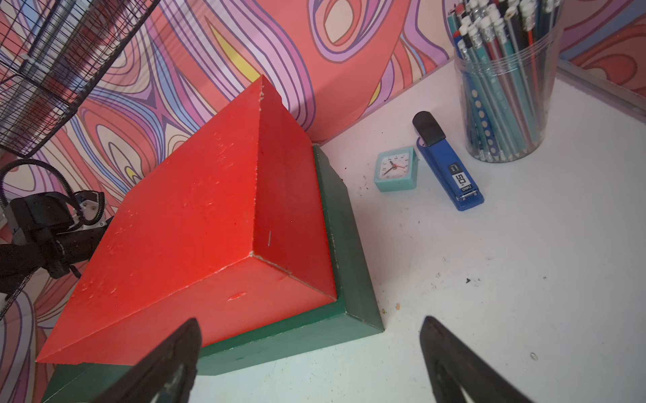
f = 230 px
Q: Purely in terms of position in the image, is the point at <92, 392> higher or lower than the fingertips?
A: Lower.
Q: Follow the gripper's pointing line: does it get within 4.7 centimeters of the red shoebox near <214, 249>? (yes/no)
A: No.
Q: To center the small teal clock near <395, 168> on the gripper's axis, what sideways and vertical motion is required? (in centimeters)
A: Right by 13.6 centimeters / down by 3.5 centimeters.
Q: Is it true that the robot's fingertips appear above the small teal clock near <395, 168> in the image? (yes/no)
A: No.
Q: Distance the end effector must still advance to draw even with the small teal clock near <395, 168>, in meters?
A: 0.300 meters.
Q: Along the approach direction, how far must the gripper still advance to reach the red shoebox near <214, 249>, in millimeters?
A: 74 millimeters.
